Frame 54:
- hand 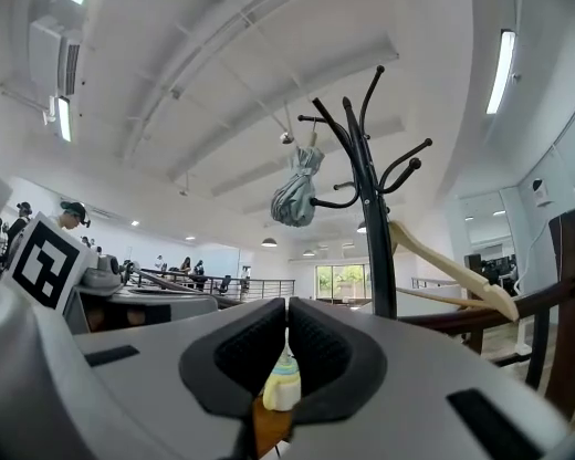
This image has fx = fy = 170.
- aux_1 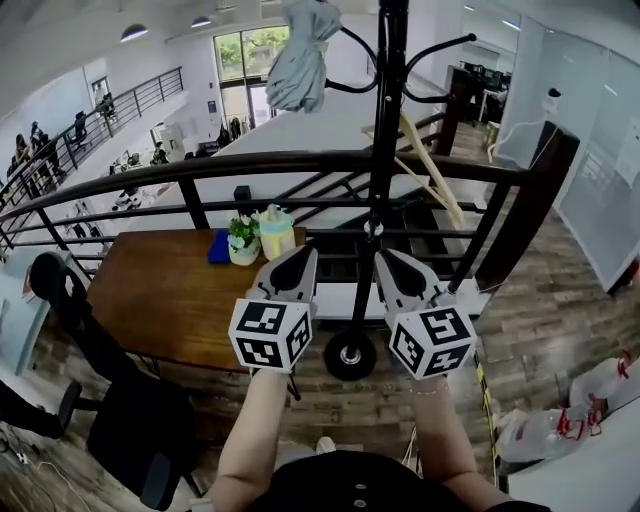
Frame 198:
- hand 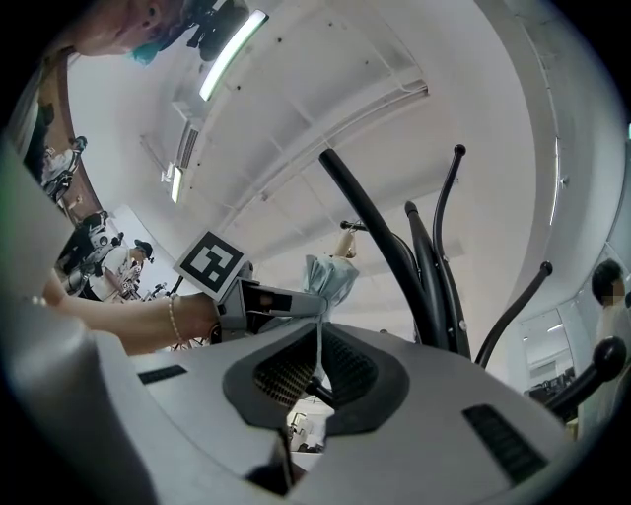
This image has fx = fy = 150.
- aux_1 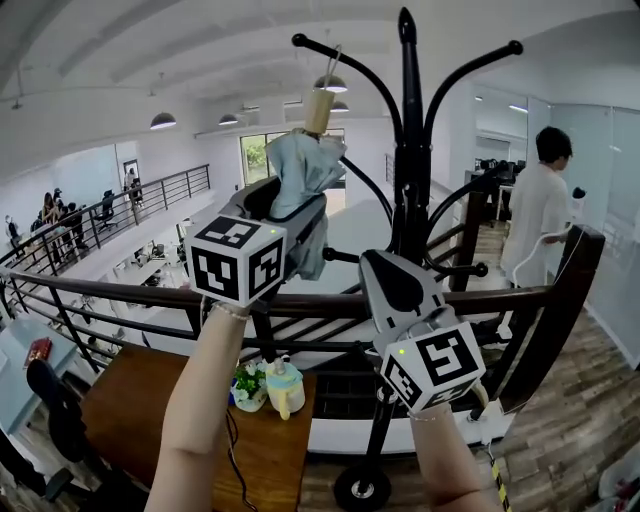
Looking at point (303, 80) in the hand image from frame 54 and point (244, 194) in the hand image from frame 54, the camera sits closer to point (303, 80) in the hand image from frame 54.
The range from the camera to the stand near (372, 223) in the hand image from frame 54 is 0.33 m.
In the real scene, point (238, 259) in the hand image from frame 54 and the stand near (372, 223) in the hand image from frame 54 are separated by 5.94 m, point to point.
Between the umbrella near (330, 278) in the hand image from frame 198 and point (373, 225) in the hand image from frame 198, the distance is 0.13 m.
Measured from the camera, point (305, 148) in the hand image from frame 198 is 1.75 m away.
